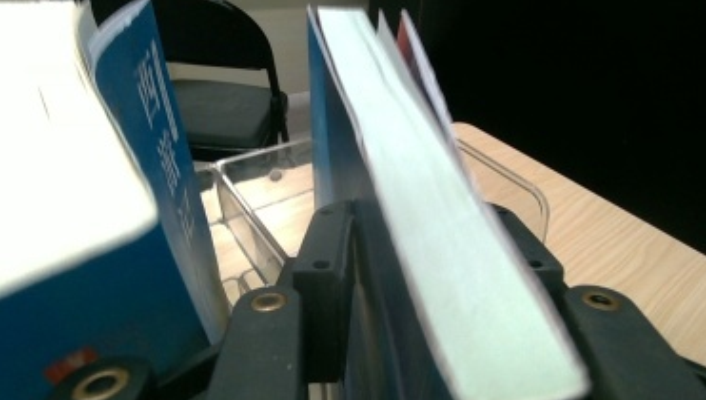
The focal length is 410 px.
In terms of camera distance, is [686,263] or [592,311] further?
[686,263]

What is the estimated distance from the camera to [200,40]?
0.880m

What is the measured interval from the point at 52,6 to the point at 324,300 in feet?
0.532

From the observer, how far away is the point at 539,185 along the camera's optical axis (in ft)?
1.758

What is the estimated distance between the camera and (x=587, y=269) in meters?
0.411

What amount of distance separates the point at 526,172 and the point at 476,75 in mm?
776

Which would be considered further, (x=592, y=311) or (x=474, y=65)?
(x=474, y=65)

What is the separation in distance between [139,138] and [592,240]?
18.20 inches

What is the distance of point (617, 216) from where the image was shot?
493 mm

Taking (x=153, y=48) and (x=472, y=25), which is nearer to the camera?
(x=153, y=48)

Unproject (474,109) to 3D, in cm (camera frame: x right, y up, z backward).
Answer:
(38.2, 28.3, -127.8)

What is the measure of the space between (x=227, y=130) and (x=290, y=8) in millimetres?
644

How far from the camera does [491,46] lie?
116.3cm

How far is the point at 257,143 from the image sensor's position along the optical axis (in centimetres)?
102.7

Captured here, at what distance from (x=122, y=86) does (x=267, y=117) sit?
98.2cm

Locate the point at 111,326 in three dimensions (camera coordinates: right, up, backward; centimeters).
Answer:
(-3.2, -1.7, -5.6)

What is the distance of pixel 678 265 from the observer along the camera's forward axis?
1.401 ft

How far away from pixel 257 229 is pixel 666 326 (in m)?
0.376

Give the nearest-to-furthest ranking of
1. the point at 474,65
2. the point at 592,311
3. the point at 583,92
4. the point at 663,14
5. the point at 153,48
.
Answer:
the point at 592,311 → the point at 153,48 → the point at 663,14 → the point at 583,92 → the point at 474,65

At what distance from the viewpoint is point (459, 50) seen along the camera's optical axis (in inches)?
50.49

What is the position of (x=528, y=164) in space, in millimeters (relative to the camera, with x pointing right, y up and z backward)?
(250, 50, -577)

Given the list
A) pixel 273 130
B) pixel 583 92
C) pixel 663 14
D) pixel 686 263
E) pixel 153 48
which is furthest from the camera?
pixel 273 130

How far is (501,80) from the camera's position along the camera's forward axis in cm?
115.8
